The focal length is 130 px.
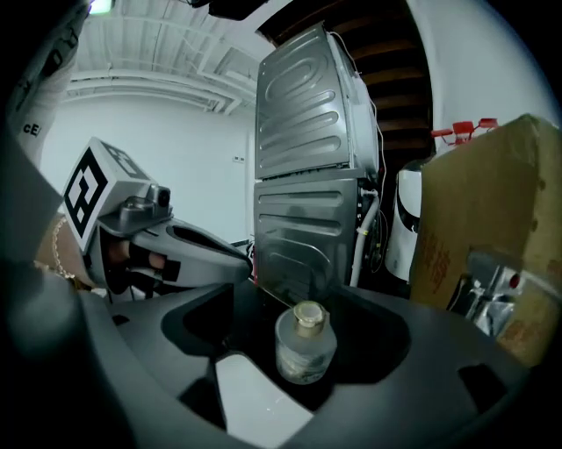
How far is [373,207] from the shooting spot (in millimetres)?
479

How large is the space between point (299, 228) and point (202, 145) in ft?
8.88

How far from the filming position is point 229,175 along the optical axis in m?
2.69

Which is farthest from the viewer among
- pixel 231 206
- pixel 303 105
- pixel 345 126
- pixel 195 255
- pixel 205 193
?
pixel 231 206

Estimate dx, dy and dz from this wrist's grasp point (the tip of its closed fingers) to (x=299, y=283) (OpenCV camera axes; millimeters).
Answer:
(105, 300, 596)

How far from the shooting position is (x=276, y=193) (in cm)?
77.7

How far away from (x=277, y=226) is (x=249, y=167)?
269.6cm

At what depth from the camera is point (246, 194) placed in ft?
9.96

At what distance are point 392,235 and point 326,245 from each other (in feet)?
3.64

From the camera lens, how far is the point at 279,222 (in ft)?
2.55

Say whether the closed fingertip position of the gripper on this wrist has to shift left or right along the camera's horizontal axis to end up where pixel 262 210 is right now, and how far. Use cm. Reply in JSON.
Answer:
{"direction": "left", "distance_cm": 11.6}

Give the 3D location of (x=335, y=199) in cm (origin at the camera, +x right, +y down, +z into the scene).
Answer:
(22.9, -9.3, 54.1)

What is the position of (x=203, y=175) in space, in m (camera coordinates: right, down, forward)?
(-1.525, -0.887, 2.296)

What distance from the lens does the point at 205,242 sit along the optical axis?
0.17 meters

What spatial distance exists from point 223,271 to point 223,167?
296.1cm

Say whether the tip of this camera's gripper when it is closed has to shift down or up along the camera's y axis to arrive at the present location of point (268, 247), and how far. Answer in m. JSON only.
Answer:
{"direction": "down", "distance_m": 0.122}

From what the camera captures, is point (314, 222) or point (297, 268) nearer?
point (314, 222)

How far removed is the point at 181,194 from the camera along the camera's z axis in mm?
2049

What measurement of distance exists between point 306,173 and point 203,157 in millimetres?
2516

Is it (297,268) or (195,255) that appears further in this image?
(297,268)

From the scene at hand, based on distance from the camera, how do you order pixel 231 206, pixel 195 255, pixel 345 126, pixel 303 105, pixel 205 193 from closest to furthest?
pixel 195 255
pixel 345 126
pixel 303 105
pixel 205 193
pixel 231 206

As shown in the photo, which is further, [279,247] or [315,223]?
[279,247]

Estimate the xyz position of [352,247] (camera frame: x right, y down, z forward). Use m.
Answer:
(0.280, 0.105, 0.482)

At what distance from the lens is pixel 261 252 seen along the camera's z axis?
36.00 inches

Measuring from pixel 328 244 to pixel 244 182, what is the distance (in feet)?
9.23

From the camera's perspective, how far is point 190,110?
1835 mm

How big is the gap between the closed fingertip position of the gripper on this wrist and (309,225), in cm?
55.6
